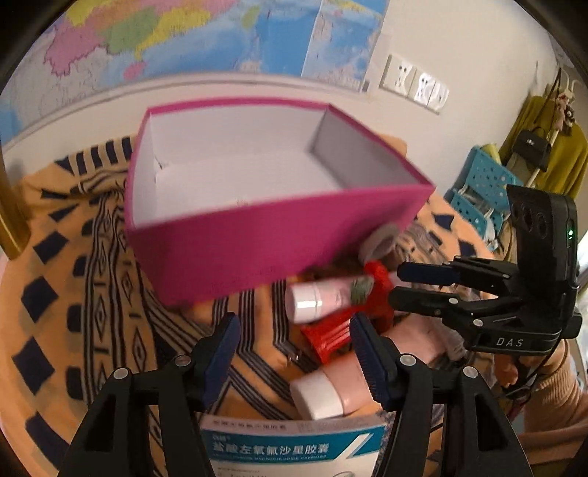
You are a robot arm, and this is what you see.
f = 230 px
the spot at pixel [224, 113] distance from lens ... 265 mm
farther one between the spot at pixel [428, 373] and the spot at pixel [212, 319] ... the spot at pixel [212, 319]
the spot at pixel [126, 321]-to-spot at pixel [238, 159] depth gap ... 178 mm
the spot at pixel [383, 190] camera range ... 172 mm
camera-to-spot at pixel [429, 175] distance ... 640 mm
